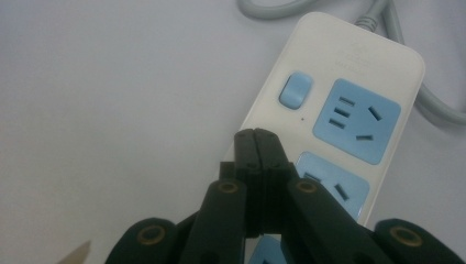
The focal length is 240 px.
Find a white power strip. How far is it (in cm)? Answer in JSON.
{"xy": [334, 102], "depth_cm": 11.8}
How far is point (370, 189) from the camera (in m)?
0.108
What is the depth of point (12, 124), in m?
0.153
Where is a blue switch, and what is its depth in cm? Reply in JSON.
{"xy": [297, 88], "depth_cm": 12.0}
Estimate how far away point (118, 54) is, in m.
0.163
